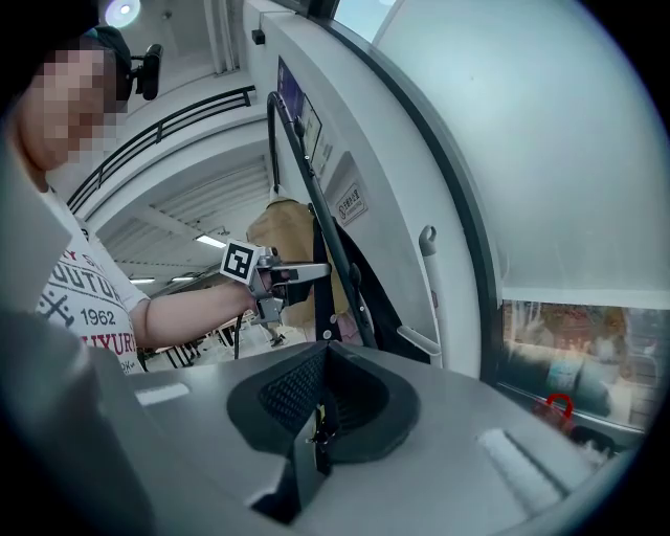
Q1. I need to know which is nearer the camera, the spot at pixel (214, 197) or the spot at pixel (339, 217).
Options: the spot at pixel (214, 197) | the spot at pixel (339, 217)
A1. the spot at pixel (339, 217)

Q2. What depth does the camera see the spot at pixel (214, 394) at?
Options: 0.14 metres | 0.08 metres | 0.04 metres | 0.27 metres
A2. 0.04 metres

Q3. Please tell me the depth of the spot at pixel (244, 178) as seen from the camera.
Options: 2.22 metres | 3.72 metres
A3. 2.22 metres

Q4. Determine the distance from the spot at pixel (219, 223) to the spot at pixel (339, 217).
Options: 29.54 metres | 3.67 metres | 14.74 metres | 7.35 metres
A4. 3.67 metres

